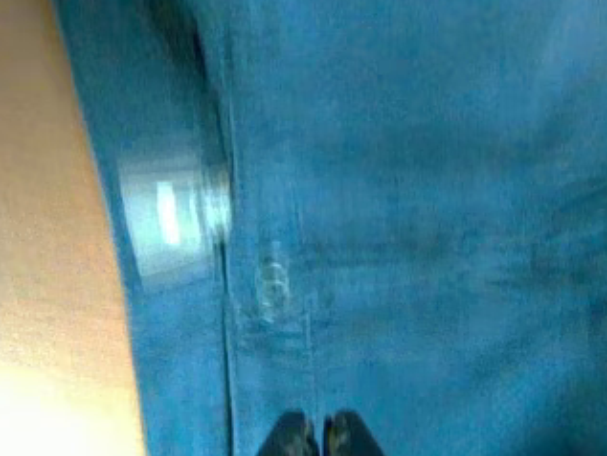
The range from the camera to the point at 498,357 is 34.9 cm.
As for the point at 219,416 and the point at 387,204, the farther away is the point at 387,204.
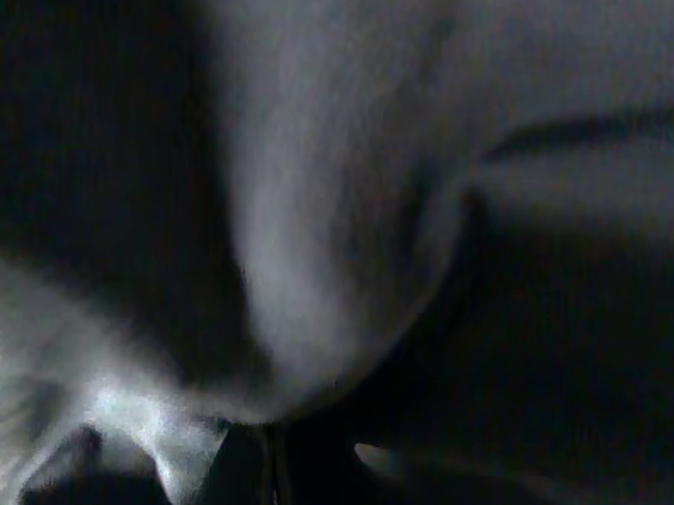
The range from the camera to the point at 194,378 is 10.9 cm.
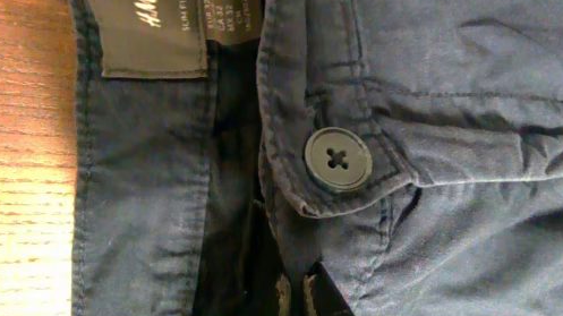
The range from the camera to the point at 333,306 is 6.8 cm.
